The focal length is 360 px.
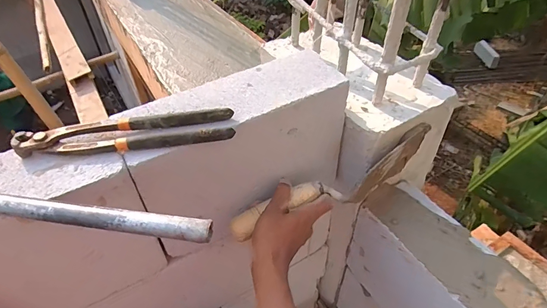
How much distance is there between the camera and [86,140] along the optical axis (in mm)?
386

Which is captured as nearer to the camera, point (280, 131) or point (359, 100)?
point (280, 131)

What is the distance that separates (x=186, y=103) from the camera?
433 mm

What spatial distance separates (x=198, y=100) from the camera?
44.1 centimetres

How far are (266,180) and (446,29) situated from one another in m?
2.48

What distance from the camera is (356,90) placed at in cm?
56.9

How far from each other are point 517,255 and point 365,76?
77.5 cm

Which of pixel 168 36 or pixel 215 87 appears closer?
pixel 215 87

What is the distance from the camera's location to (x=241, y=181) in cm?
47.1

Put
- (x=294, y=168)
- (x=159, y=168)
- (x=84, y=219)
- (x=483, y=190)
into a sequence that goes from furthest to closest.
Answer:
1. (x=483, y=190)
2. (x=294, y=168)
3. (x=159, y=168)
4. (x=84, y=219)

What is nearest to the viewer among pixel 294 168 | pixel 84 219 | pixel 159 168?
pixel 84 219

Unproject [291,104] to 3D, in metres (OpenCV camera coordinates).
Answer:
(0.021, -0.060, 0.438)

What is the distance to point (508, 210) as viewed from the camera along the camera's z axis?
2.21 metres

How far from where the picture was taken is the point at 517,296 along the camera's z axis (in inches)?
17.89

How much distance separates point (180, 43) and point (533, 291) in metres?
1.93

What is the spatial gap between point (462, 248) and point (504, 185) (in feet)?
6.44

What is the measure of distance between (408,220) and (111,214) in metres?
0.42

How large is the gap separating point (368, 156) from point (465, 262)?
0.616 feet

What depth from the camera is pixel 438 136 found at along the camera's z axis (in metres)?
0.59

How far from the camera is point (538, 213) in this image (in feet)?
7.21

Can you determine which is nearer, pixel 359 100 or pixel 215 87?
pixel 215 87

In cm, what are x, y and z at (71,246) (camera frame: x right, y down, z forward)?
(-21.8, 9.9, 38.1)

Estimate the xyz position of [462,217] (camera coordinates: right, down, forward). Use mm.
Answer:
(1011, 342, 1961)
